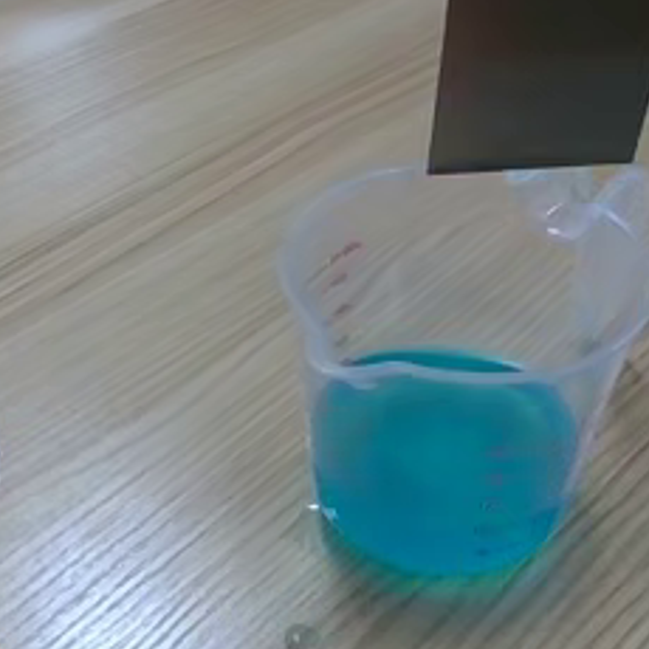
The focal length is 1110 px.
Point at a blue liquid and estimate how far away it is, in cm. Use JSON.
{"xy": [444, 481], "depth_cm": 27.9}
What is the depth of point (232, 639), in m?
0.294
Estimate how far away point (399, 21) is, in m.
0.584
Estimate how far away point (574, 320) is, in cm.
31.7
